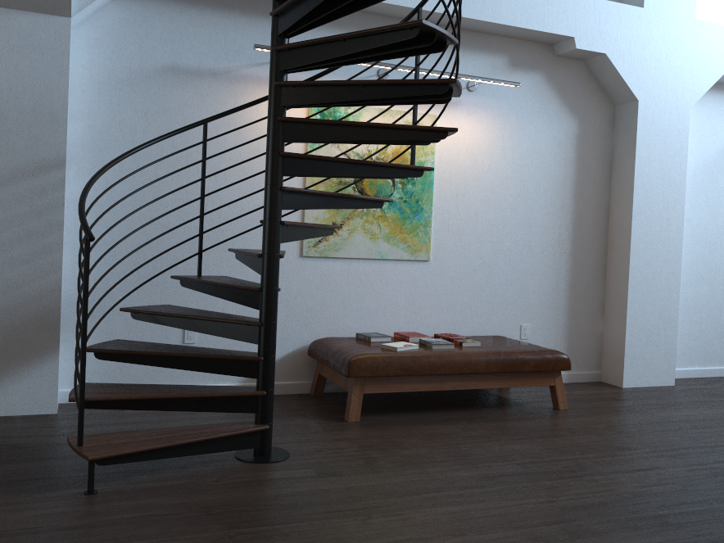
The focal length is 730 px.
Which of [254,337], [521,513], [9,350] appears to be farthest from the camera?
[9,350]

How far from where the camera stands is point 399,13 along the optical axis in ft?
18.5

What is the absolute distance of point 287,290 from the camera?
557 centimetres

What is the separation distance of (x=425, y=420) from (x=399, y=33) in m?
2.67

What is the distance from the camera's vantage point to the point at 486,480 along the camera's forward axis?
378 centimetres

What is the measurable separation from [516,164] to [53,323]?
3.86 m

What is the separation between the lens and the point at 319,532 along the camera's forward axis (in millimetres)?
3035

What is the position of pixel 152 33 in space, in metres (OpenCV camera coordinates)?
(-1.47, -1.68, 5.10)

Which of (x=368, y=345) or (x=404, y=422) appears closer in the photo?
(x=404, y=422)

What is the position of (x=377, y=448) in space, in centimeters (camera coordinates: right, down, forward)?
(9, 103, 427)

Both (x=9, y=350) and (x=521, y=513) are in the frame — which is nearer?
(x=521, y=513)

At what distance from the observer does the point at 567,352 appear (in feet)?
21.5

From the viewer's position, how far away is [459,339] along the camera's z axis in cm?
555

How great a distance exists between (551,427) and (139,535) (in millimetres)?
2932

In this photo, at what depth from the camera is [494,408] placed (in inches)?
214

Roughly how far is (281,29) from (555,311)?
149 inches

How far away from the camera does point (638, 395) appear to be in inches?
242

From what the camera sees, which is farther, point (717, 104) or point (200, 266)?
point (717, 104)

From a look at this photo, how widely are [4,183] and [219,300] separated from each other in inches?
64.2

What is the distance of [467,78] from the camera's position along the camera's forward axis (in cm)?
570

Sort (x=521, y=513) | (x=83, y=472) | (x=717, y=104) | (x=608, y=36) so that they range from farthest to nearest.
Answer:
(x=717, y=104), (x=608, y=36), (x=83, y=472), (x=521, y=513)

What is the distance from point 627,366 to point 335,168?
3705 mm

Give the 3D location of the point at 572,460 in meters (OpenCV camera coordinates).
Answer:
(1.21, 1.09, 4.18)
